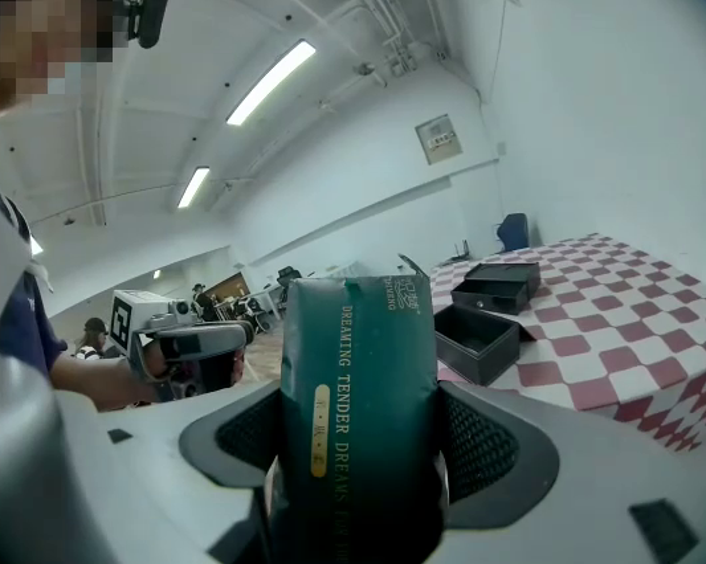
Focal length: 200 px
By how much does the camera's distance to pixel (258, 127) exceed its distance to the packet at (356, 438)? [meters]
2.38
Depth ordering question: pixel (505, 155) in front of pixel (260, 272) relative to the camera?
yes
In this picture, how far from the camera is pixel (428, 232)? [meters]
2.74
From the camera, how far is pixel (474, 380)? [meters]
0.33
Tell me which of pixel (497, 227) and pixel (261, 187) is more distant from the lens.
pixel (261, 187)
